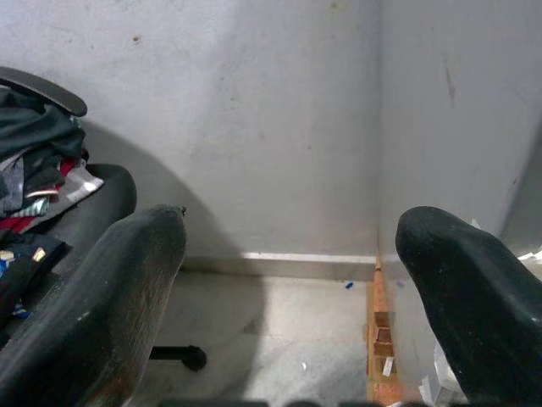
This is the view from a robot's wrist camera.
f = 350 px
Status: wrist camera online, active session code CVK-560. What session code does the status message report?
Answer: The status message reports the session code CVK-560.
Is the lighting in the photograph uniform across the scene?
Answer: No, the lighting is uneven, with noticeable shadows on the wall and the floor.
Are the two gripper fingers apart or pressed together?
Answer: The two gripper fingers are apart.
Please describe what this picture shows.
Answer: Two dark gripper fingers extend into view before the corner of a room with pale, marked walls, with a dark chair piled with fabric on the left and a brown strip of material on the floor along the right wall.
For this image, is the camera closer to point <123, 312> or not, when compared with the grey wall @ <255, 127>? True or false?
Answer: True
